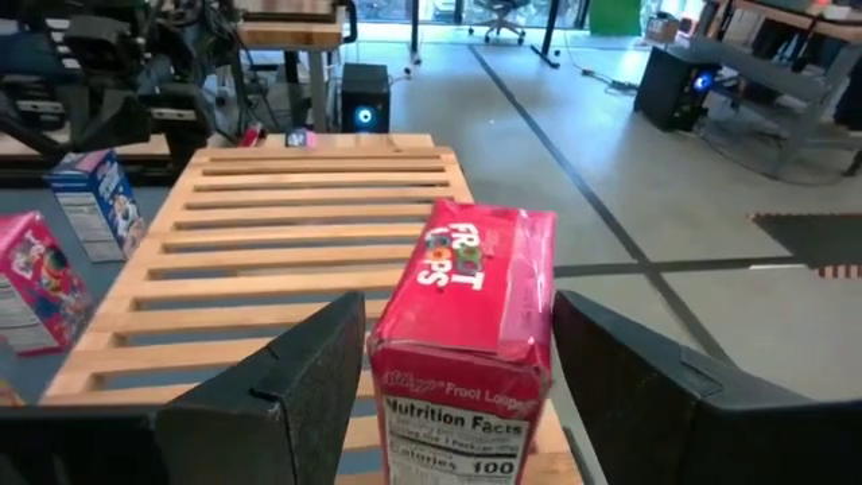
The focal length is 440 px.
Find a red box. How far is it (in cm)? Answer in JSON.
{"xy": [43, 290], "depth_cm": 41.3}
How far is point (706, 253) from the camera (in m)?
2.159
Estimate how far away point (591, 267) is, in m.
2.020
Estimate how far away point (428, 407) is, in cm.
10.1
